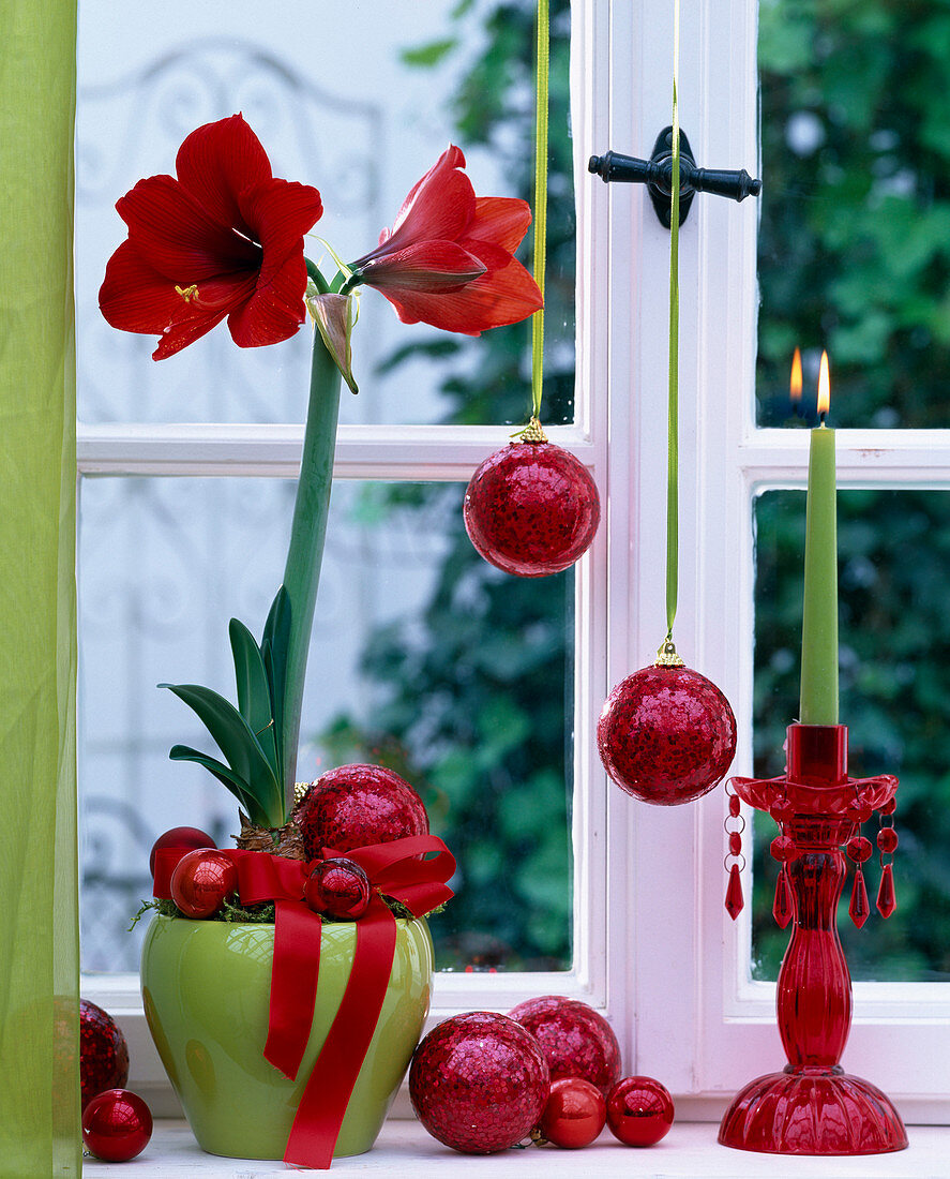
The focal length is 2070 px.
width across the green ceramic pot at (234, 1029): 15.2 centimetres
